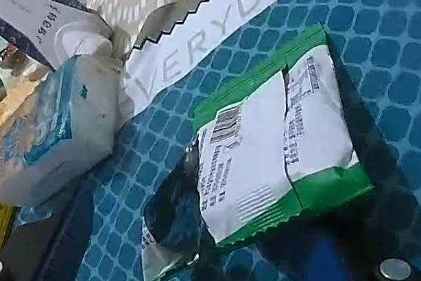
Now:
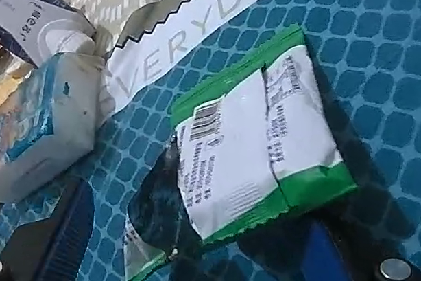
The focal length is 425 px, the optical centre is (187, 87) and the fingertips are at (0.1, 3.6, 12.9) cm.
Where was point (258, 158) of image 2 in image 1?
[274, 160]
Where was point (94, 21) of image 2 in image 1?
[111, 22]
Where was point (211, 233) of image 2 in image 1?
[224, 237]
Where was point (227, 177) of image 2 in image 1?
[242, 179]
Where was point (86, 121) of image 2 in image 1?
[105, 124]
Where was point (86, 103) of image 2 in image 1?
[104, 105]
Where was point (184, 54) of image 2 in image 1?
[204, 55]
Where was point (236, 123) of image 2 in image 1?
[255, 125]
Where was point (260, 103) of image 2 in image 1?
[280, 104]
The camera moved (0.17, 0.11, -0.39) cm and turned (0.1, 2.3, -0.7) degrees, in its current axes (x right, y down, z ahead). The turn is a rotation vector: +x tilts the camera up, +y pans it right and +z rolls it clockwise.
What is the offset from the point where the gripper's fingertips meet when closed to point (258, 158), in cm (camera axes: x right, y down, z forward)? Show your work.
Match in image 1: (274, 160)
Lens distortion: small
Without the rotation = (274, 160) rotated by (-0.1, -2.3, 0.7) degrees = (255, 161)
Shift in x = 255 - 258 = -3 px, too small to triangulate
Estimated depth ≈ 12.1 cm
Right of the camera = (x - centre x) · depth / focal length = (258 - 187) · 12.1 / 425 = 2.0 cm
Down from the camera = (y - centre y) · depth / focal length = (158 - 87) · 12.1 / 425 = 2.0 cm
Offset = (right, down, depth) - fingertips = (2.0, 2.0, 12.1) - (0.1, 3.6, 12.9) = (1.9, -1.6, -0.8) cm
Is that point where the fingertips would close? maybe
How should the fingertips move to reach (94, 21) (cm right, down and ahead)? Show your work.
Match in image 1: (111, 22)
Lens distortion: small
Without the rotation = (111, 22) rotated by (-0.1, -2.3, 0.7) degrees = (94, 21)
Shift in x = 94 - 94 = 0 px, too small to triangulate
Estimated depth ≈ 32.4 cm
Right of the camera ≈ -7.3 cm
Down from the camera ≈ -5.2 cm
Offset = (right, down, depth) - fingertips = (-7.3, -5.2, 32.4) - (0.1, 3.6, 12.9) = (-7.4, -8.8, 19.5) cm
Is that point where the fingertips would close? no
